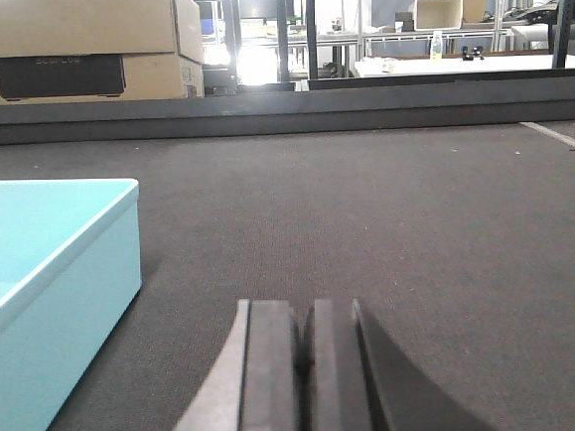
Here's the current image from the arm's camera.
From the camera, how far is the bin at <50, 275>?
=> 0.285 metres
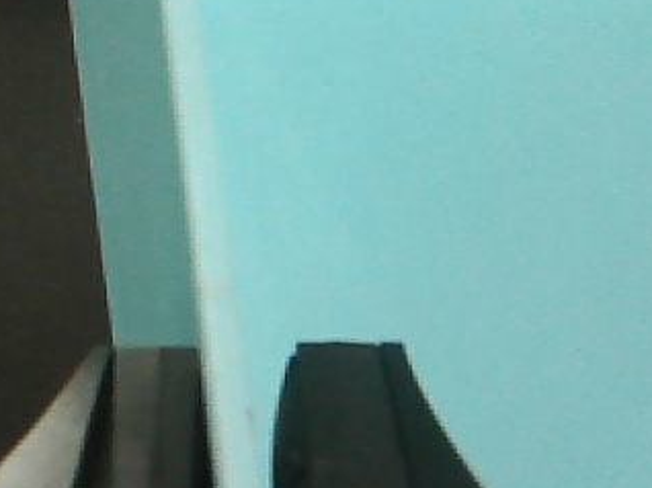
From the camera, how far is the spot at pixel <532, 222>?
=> 0.235 metres
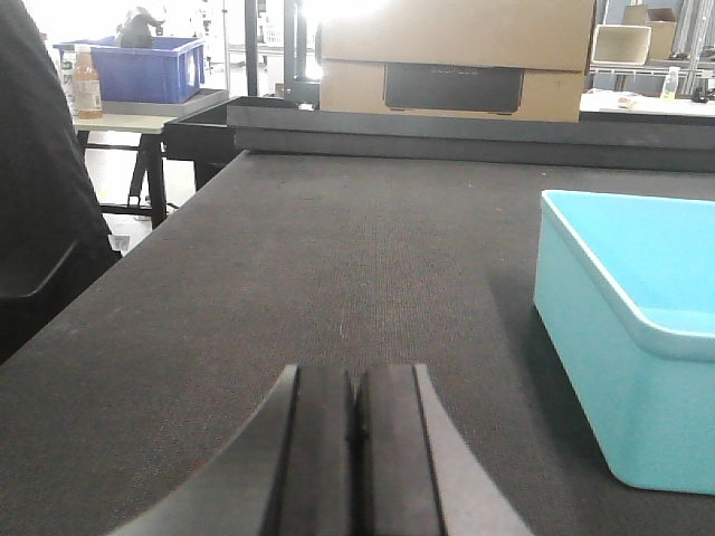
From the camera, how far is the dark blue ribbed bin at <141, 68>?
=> 1.531 metres
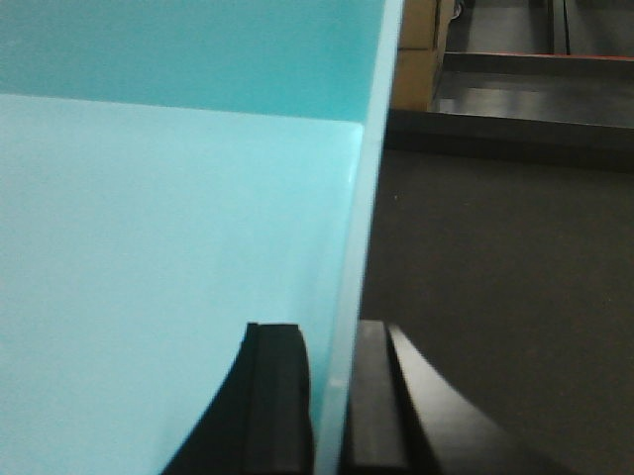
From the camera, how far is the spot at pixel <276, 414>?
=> 0.081 metres
